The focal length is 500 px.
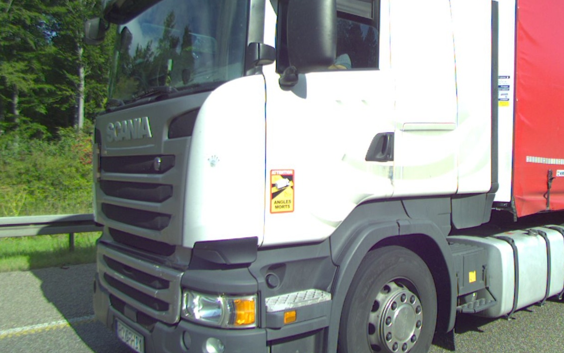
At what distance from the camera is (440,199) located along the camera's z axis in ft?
12.1

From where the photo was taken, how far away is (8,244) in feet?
34.5

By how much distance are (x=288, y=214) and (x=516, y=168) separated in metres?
2.47

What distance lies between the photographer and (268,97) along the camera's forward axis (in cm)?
281

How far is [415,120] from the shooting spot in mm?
3411

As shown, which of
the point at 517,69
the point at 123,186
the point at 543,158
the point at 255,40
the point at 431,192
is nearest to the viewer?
the point at 255,40

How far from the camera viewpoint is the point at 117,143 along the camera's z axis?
402 cm

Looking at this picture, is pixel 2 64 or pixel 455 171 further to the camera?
pixel 2 64

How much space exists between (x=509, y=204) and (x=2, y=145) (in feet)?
63.5

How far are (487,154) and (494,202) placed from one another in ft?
1.44

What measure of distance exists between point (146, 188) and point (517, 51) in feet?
10.8

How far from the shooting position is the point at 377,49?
11.5ft

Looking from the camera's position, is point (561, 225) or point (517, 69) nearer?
point (517, 69)

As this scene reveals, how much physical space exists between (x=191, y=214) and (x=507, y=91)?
298 cm

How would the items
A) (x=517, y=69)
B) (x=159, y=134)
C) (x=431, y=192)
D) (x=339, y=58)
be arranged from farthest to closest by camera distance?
1. (x=517, y=69)
2. (x=431, y=192)
3. (x=159, y=134)
4. (x=339, y=58)

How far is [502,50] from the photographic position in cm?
399

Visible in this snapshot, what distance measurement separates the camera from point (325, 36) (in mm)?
2777

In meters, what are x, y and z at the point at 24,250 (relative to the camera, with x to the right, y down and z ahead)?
(-4.59, 1.27, 9.30)

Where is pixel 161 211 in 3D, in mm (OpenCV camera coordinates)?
(-777, 215, 3314)

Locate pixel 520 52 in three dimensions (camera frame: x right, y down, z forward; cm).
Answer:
(211, -105, 423)

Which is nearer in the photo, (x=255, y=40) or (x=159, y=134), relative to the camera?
(x=255, y=40)

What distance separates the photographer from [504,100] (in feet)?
14.0

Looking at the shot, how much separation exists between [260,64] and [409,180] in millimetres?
1352
